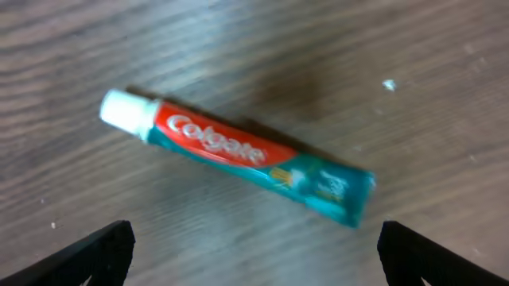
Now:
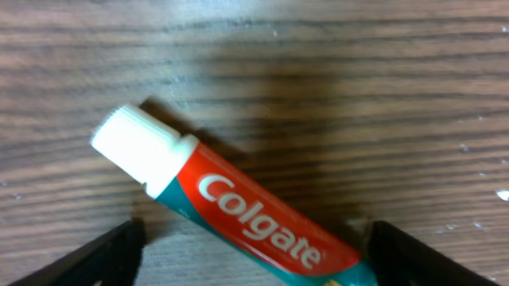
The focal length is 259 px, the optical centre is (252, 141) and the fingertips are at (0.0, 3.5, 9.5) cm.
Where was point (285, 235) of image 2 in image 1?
[232, 142]
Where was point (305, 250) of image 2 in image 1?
[250, 150]
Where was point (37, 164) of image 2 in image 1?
[75, 148]
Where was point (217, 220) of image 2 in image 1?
[184, 141]
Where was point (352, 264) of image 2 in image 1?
[290, 157]
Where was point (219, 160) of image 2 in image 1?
[179, 107]
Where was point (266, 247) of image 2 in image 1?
[223, 153]
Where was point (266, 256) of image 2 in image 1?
[224, 159]
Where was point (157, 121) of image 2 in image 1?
[136, 95]
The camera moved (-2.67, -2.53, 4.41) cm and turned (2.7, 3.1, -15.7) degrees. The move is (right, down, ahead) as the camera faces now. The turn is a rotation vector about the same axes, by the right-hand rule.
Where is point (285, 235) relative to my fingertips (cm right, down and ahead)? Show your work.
Same point in image 1: (232, 142)
Lens distortion: small
Corrected for the turn = (232, 142) rotated by (-2.7, -3.1, 15.7) degrees = (217, 147)
Parallax in y = 147 - 235 = -88 px
Pixels from centre = 147 - 141 = 6 px
Depth = (focal length × move down - pixels from centre × move ahead) / parallax = (259 × (-2.53) - 6 × 4.41) / (-88) = (-655.27 - 26.46) / (-88) = -681.73 / (-88) = 7.7 cm
Right of the camera = (x - centre x) × depth / focal length = (285 - 252) × 7.7 / 259 = 1.0 cm
Down from the camera = (y - centre y) × depth / focal length = (235 - 141) × 7.7 / 259 = 2.8 cm
From the fingertips = (right, down, depth) - fingertips = (1.0, 2.8, 7.7) - (0.0, 3.5, 9.5) = (1.0, -0.7, -1.8) cm
Would closing now pinch that exact spot? maybe
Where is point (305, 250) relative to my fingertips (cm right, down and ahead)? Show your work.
Same point in image 1: (250, 150)
Lens distortion: small
Corrected for the turn = (250, 150) rotated by (-2.7, -3.1, 15.7) degrees = (232, 159)
Parallax in y = 159 - 250 = -91 px
Pixels from centre = 159 - 141 = 18 px
Depth = (focal length × move down - pixels from centre × move ahead) / parallax = (259 × (-2.53) - 18 × 4.41) / (-91) = (-655.27 - 79.38) / (-91) = -734.65 / (-91) = 8.1 cm
Right of the camera = (x - centre x) × depth / focal length = (305 - 252) × 8.1 / 259 = 1.7 cm
Down from the camera = (y - centre y) × depth / focal length = (250 - 141) × 8.1 / 259 = 3.4 cm
From the fingertips = (right, down, depth) - fingertips = (1.7, 3.4, 8.1) - (0.0, 3.5, 9.5) = (1.7, -0.1, -1.4) cm
Would closing now pinch that exact spot? yes
